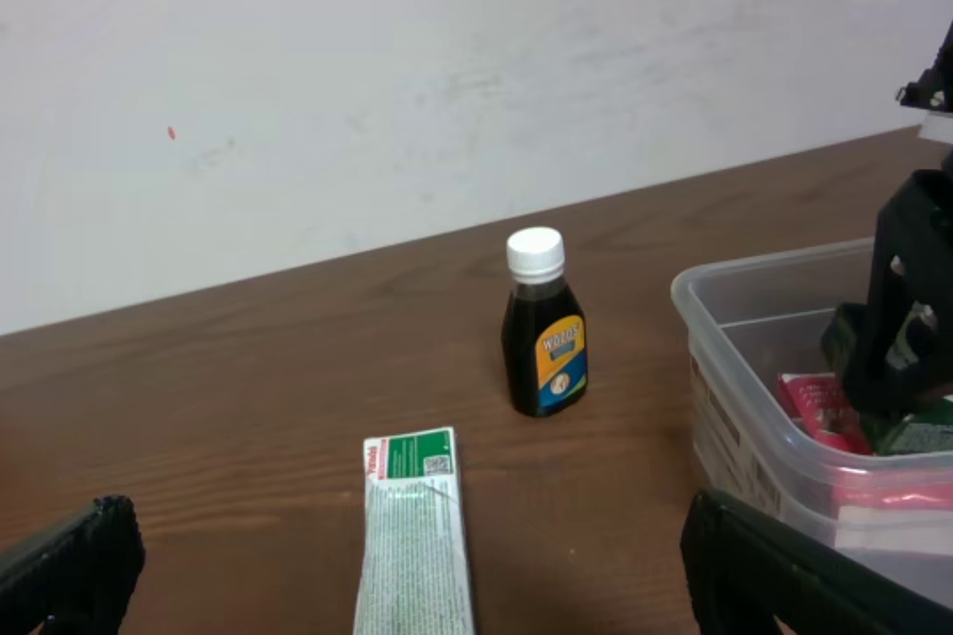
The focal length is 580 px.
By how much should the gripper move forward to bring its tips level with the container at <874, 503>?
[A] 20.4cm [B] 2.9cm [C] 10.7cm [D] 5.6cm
[D]
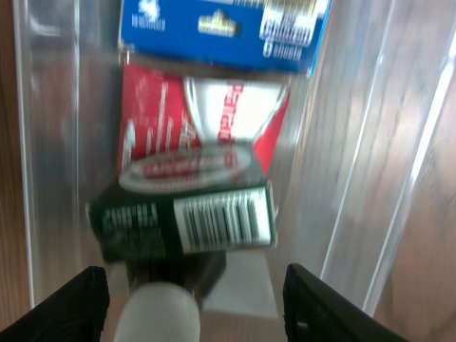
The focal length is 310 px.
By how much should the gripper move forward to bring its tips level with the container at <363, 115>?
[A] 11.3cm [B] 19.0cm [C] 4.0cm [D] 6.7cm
[A]
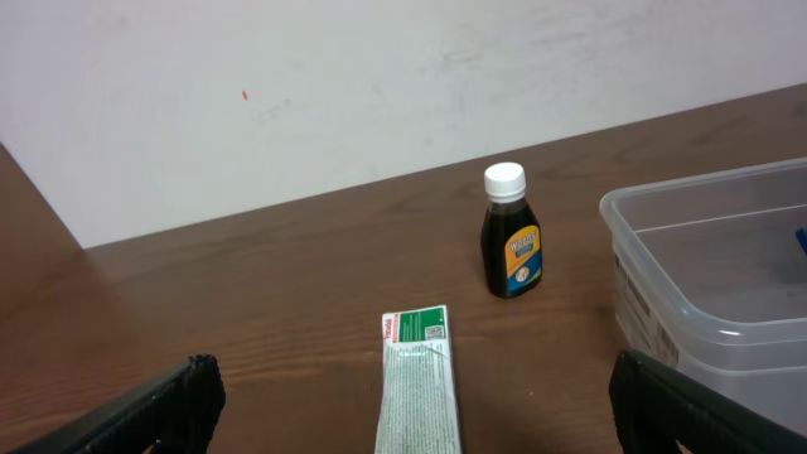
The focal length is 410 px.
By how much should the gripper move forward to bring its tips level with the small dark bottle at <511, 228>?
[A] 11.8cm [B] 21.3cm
[B]
